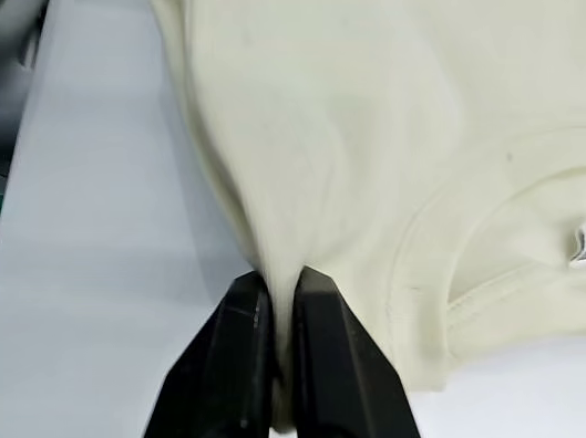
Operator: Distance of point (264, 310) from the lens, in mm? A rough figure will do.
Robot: 70
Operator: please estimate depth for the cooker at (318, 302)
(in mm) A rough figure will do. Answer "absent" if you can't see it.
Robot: absent
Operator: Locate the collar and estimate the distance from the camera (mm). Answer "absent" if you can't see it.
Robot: (464, 257), 116 mm
